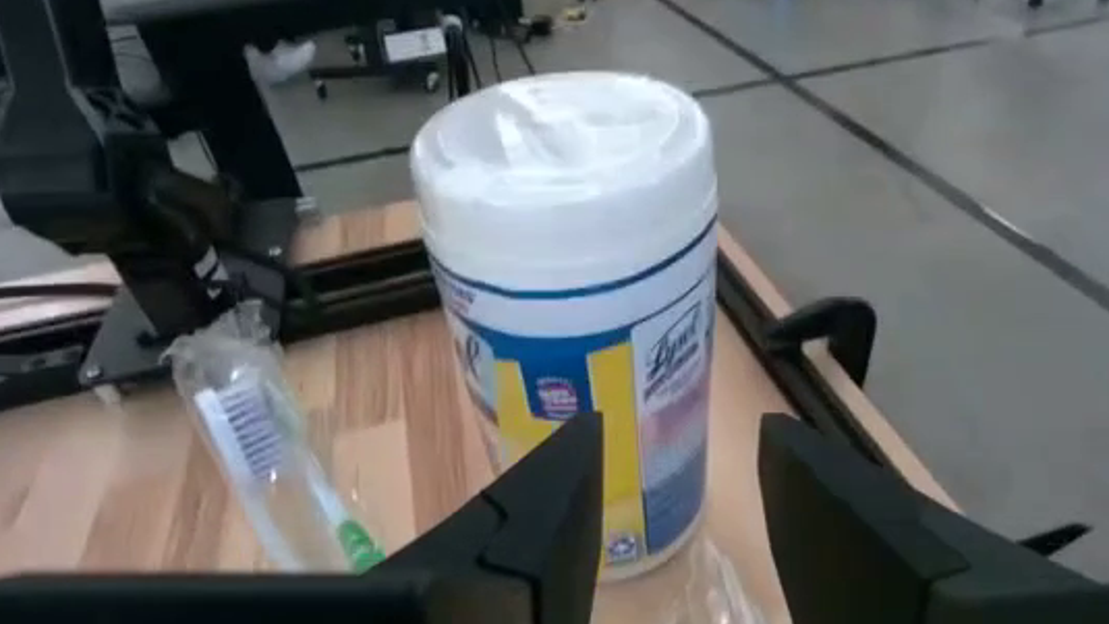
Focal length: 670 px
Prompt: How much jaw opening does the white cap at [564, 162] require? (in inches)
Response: About 3.8in.

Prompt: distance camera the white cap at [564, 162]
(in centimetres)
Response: About 21.1cm.

